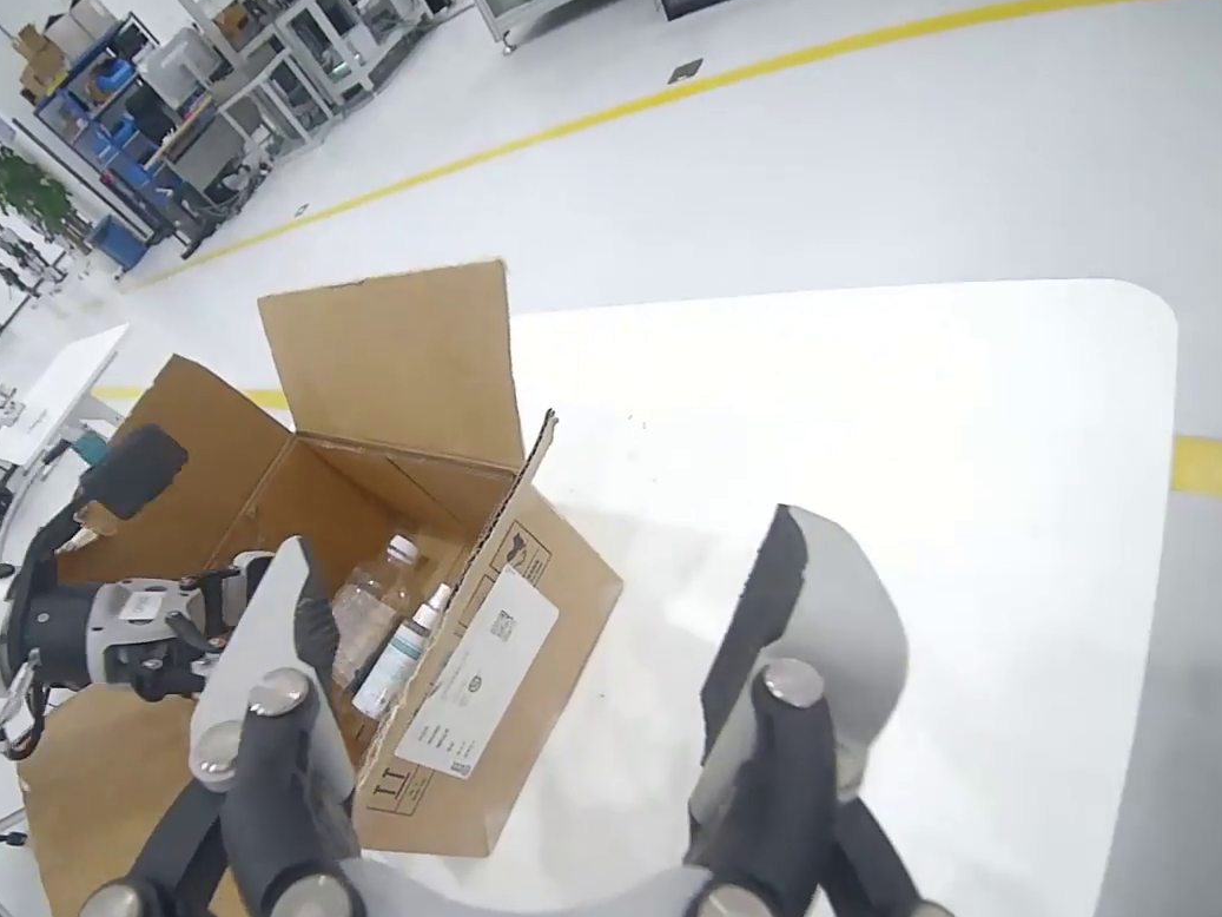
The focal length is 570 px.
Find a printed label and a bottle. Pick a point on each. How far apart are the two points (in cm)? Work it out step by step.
Printed label: pixel (456, 721), depth ≈ 34.7 cm
Bottle: pixel (377, 687), depth ≈ 49.9 cm
Difference across the image ≈ 9.2 cm
Depth difference = 49.9 - 34.7 = 15.2 cm
Total distance = √(difference across the image² + depth difference²) = √(9.2² + 15.2²) = 17.8 cm
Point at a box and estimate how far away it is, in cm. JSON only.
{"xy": [394, 371], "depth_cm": 39.2}
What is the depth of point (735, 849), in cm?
6.3
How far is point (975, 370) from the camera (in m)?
0.387
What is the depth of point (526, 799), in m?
0.423
